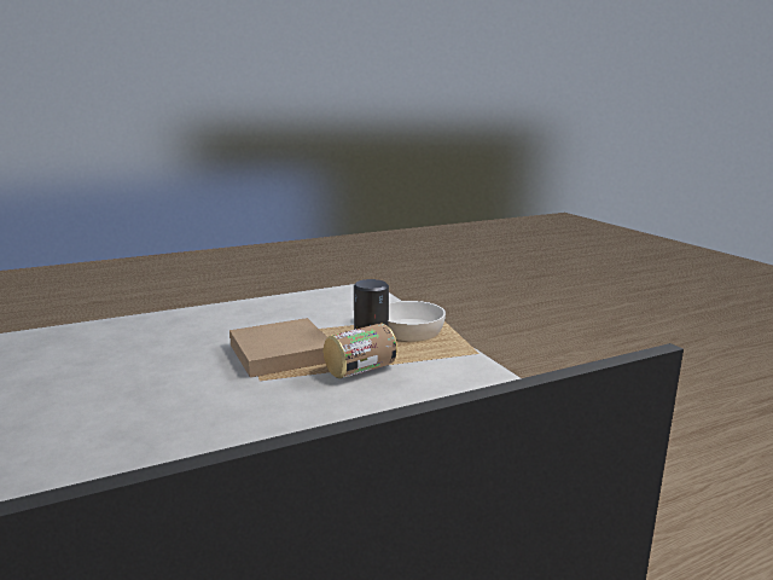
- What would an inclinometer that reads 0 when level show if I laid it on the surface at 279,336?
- 0°
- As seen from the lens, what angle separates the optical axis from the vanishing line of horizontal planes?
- 18°
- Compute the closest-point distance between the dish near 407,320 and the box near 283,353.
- 12.3 cm
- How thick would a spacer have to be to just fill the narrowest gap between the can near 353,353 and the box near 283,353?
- 1.7 cm
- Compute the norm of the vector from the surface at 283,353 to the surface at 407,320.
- 32.5 cm
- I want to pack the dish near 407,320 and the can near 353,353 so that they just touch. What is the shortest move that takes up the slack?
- 7.7 cm
